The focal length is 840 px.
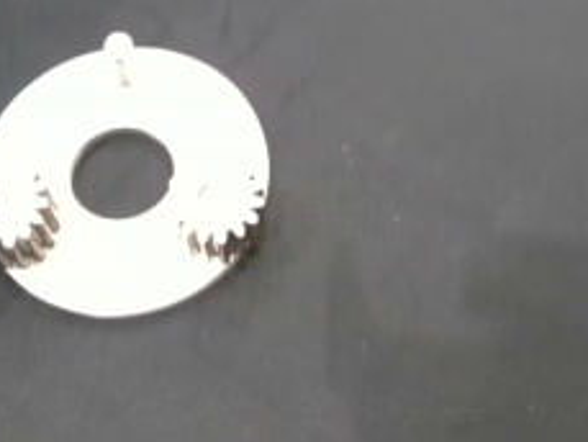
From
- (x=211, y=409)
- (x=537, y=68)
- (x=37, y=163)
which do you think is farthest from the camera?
(x=537, y=68)

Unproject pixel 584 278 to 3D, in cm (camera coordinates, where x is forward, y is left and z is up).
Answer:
(37.6, -12.6, -2.5)

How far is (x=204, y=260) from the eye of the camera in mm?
369

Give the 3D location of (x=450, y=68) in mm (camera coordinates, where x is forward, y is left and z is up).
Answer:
(418, -76, 76)

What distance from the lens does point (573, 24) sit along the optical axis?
0.430 m

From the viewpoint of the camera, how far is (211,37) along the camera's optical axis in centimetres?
42.5

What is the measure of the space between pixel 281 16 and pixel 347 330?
0.169 metres

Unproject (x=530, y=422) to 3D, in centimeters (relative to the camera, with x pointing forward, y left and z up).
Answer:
(35.1, -9.6, -8.3)

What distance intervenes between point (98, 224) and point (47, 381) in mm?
73

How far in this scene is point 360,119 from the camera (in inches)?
16.02

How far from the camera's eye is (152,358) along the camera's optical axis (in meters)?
0.359

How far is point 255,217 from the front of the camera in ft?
1.165

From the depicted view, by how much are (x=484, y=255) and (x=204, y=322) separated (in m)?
0.128

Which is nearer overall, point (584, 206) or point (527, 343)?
point (527, 343)

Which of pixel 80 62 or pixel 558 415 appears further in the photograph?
pixel 80 62

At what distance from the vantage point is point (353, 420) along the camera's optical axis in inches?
13.77

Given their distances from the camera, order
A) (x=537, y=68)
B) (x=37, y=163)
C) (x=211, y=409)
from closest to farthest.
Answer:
(x=211, y=409), (x=37, y=163), (x=537, y=68)

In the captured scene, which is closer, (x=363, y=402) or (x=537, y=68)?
(x=363, y=402)

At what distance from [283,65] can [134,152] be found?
87mm

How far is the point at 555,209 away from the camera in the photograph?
0.389 m

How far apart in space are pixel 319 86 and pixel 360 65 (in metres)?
0.024

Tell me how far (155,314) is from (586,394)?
0.185 m

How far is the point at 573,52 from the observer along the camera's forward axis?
42.2 cm
